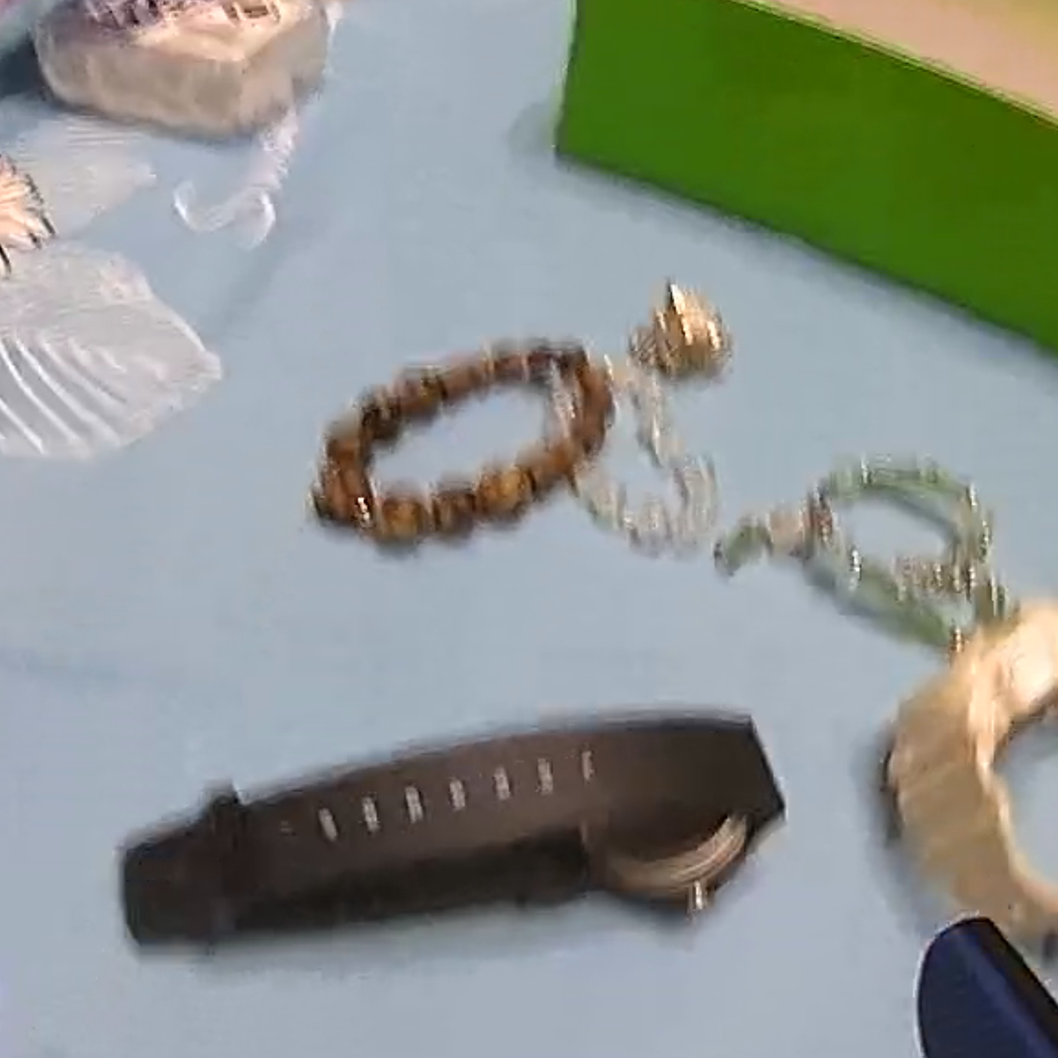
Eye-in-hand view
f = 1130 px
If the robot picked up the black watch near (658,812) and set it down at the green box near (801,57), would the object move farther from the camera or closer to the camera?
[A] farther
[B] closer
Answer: [A] farther
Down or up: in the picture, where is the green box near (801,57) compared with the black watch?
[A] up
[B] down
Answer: [A] up
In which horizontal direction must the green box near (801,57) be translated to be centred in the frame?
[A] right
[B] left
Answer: [B] left
